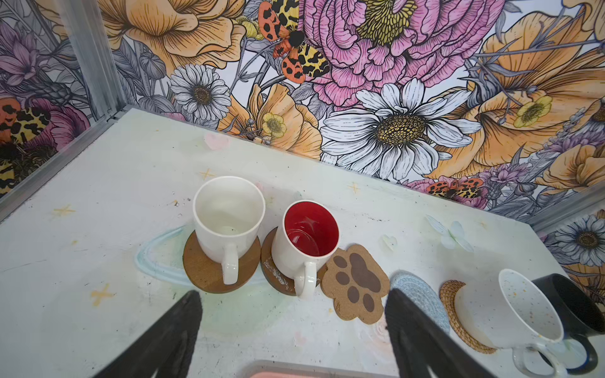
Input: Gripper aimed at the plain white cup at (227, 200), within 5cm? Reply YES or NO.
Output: NO
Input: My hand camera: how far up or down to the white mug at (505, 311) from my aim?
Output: down by 20.0cm
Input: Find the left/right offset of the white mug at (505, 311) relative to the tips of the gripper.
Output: right by 29.9cm
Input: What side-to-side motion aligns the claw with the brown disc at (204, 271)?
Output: left by 12.1cm
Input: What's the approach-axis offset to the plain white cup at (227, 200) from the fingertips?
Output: 19.3cm
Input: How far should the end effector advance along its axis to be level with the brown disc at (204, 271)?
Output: 15.0cm
